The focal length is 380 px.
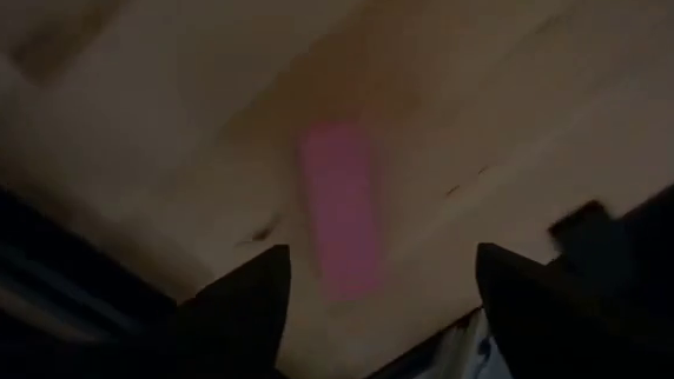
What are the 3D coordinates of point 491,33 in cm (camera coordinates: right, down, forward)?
(5.7, -5.7, 13.8)

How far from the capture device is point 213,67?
5.33 inches

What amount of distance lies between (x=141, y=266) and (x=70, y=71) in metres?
0.084

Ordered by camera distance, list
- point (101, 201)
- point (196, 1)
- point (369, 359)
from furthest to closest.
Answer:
point (369, 359) > point (101, 201) > point (196, 1)

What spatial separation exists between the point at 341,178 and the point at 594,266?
0.145m

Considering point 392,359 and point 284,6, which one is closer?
point 284,6

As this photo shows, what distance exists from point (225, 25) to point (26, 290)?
5.04 inches

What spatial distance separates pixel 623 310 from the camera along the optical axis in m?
0.063

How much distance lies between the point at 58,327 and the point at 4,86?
0.321 feet

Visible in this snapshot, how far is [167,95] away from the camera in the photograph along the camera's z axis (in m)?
0.138

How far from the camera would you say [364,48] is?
136 millimetres

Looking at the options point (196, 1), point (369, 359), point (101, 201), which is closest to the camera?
point (196, 1)

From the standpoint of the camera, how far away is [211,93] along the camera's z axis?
13.9cm

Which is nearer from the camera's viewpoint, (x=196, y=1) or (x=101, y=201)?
(x=196, y=1)

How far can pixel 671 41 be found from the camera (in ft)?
0.473

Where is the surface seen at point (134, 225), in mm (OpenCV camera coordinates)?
(-84, 15, 161)

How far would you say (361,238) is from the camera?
167 millimetres

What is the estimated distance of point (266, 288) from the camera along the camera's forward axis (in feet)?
0.277

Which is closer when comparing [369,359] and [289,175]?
[289,175]

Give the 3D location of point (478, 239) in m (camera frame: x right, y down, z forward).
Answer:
(0.068, 0.024, 0.181)

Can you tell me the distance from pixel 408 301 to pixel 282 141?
10.7cm

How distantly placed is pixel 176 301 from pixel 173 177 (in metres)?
0.064

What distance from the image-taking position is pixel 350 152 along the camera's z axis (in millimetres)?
152
